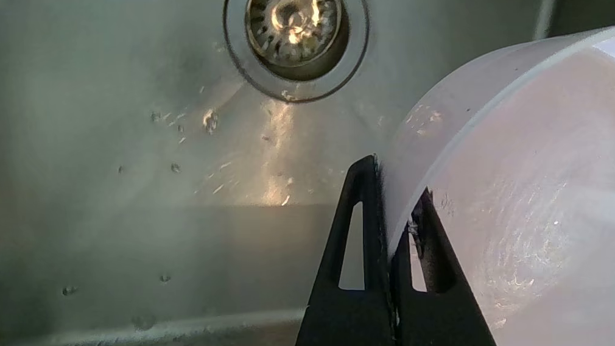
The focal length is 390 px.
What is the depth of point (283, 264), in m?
0.377
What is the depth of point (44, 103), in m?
0.276
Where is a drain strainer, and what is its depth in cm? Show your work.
Position in the image: (296, 16)
Edge pixels: (225, 32), (367, 32)
Span in the image = 367 - 225 = 142 px
True span ≈ 11.7 cm
Distance from the camera = focal length × true span / span in the image = 390 × 11.7 / 142 = 32.1 cm
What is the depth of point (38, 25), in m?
0.259
